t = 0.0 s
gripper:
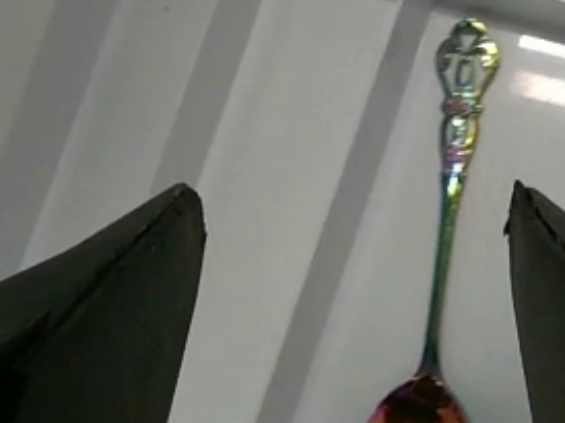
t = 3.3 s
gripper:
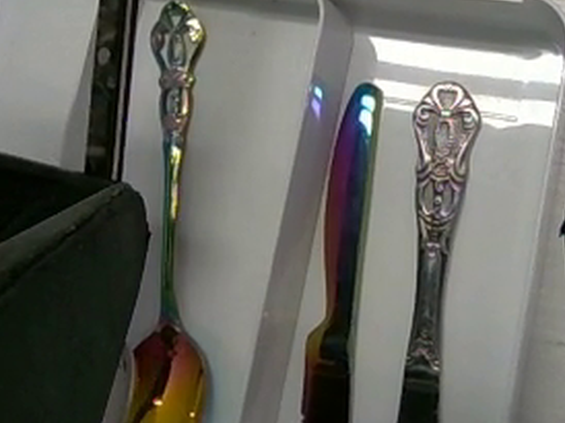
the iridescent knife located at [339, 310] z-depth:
0.326 m.
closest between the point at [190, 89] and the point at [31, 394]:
The point at [31, 394].
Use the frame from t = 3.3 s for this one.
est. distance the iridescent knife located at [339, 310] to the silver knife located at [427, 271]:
0.039 m.
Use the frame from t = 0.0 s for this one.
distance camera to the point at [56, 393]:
0.091 m.
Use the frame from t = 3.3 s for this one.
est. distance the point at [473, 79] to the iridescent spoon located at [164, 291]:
0.155 m.
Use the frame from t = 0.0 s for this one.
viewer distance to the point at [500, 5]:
0.297 m.
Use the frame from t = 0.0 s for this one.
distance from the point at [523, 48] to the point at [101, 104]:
0.203 m.
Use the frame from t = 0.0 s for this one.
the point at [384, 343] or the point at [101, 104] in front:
The point at [384, 343].
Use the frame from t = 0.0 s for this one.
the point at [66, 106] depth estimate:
0.397 m.
